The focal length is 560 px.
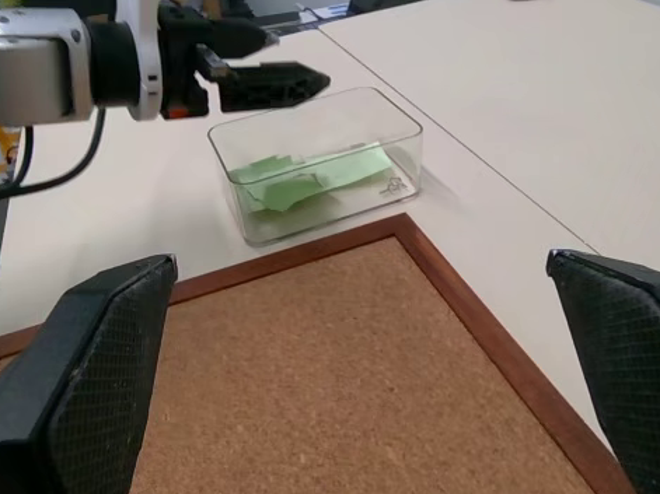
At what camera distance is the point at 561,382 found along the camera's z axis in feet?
0.938

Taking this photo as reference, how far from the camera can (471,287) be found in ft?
1.125

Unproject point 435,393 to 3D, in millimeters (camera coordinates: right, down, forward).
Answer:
(52, 73, 279)

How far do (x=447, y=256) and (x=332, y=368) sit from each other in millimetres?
119

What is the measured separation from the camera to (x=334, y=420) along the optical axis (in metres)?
0.272

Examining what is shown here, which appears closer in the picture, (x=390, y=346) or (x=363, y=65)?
(x=390, y=346)

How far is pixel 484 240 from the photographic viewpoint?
37.7cm

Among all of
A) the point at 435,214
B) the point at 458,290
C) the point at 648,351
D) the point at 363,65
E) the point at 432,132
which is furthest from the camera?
the point at 363,65

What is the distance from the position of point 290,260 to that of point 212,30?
0.501ft

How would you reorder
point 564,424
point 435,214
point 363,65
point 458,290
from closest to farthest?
point 564,424, point 458,290, point 435,214, point 363,65

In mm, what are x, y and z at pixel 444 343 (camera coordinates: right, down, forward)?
(61, 52, 302)

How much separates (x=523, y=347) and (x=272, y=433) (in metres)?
0.141

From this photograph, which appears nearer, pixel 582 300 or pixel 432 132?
pixel 582 300

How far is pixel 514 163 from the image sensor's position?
445 mm

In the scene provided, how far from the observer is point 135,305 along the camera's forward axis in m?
0.081

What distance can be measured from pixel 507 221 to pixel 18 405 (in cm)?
37.0

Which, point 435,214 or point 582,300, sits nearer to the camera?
point 582,300

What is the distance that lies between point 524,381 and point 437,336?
5.0cm

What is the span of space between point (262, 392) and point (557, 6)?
66.7 cm

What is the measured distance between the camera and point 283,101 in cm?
38.2

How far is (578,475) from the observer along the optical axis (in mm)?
242

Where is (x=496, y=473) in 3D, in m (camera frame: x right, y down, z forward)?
(0.072, 0.098, 0.246)

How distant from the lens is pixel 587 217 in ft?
1.264
